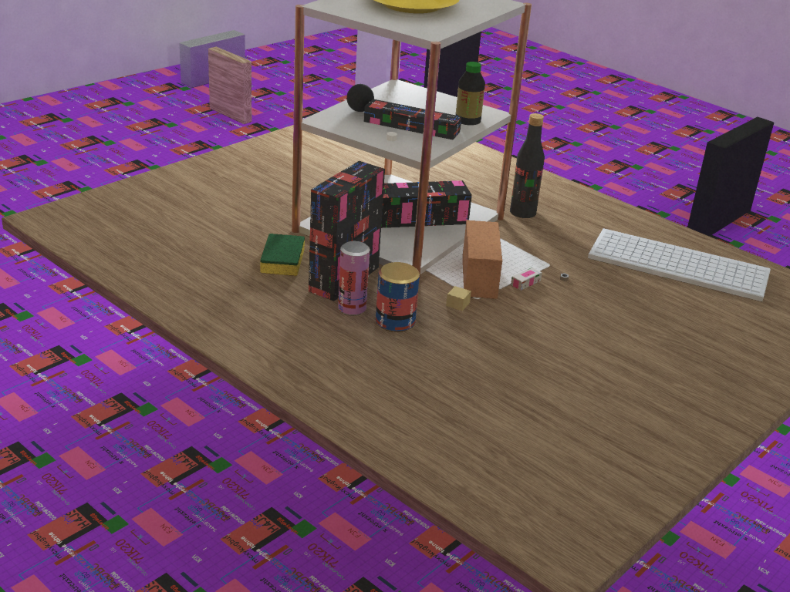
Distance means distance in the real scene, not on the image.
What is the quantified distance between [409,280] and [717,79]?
12.960 ft

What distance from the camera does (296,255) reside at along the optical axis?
2.088 m

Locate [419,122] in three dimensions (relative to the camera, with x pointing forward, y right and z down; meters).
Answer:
(2.088, 0.048, -0.344)

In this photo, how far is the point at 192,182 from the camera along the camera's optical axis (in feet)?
7.902

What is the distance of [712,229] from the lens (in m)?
4.091

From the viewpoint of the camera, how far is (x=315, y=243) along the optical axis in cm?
196.9

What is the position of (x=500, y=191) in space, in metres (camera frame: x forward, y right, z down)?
(2.312, 0.230, -0.229)

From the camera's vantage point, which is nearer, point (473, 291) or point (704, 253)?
point (473, 291)

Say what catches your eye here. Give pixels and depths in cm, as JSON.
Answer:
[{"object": "box", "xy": [526, 278], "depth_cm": 208.7}]

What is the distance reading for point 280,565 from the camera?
2493mm

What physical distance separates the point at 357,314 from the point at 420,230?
0.698 ft

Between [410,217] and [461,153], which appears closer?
[410,217]

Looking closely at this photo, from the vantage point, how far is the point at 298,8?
1986 millimetres

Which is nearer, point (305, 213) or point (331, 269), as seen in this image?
point (331, 269)

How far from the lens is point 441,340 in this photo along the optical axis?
1.917 meters

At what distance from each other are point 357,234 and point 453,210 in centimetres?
32.8

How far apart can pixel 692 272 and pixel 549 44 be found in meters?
4.102

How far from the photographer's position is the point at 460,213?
2.265 m
